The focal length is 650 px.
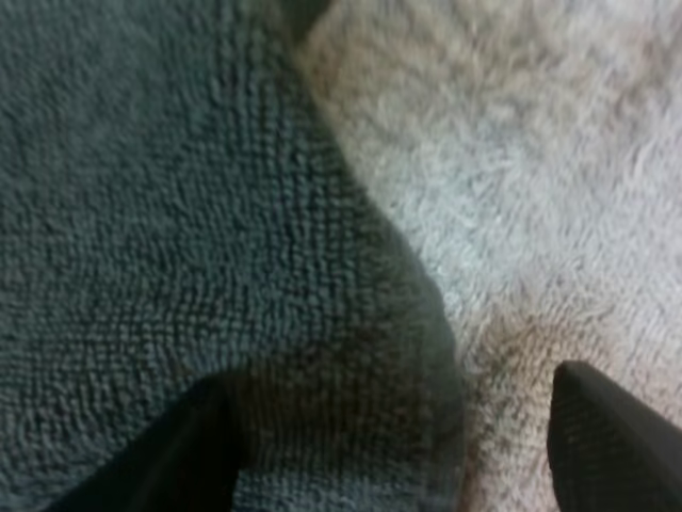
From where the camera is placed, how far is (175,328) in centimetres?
9.5

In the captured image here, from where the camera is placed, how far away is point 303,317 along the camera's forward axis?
0.311ft

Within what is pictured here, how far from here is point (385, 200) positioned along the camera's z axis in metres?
0.110

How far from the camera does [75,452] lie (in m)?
0.097

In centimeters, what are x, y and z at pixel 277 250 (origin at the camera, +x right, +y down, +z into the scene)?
(-1.1, -0.3, 9.4)

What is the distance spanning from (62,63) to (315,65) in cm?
3.7

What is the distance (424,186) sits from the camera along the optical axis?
110 millimetres

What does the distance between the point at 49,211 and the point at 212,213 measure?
0.023 meters

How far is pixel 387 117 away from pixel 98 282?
52mm

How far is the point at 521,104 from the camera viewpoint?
109 millimetres

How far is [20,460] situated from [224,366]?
3.2 centimetres

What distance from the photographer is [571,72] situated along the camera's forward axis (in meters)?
0.109

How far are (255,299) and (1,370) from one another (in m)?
0.038

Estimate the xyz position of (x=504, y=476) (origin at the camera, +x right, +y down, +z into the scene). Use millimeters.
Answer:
(27, 38, 119)

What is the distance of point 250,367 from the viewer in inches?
3.81

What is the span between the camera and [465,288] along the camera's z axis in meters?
0.113

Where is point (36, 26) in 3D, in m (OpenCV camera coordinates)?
(-0.044, -0.033, 0.090)
